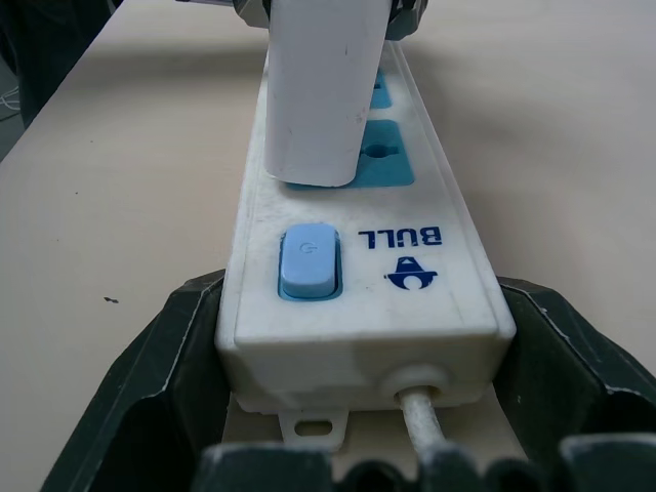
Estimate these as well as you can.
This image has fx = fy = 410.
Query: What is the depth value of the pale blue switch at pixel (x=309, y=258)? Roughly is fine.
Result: 79mm
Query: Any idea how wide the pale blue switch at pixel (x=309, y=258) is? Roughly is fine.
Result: 10mm
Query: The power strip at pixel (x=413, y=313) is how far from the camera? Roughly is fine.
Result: 73mm
